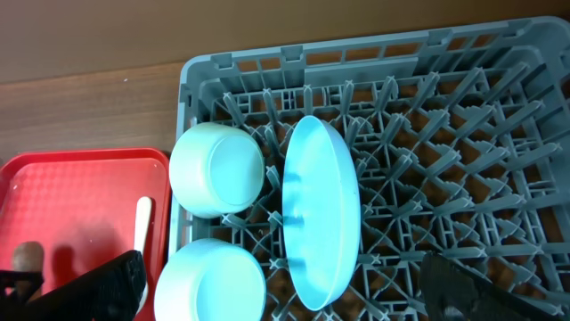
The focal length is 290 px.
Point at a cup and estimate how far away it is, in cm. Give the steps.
Location: (216, 159)
Opposite edges: (169, 170), (264, 170)
Span in pixels = 264 − 169 = 95 px
True span ≈ 11.0 cm
Depth = focal length × true span / span in pixels = 290 × 11.0 / 95 = 33.6 cm
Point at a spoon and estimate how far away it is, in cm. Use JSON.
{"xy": [145, 203], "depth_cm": 42.4}
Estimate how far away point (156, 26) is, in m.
0.443
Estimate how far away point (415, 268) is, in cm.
35.8
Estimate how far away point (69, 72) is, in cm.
52.5
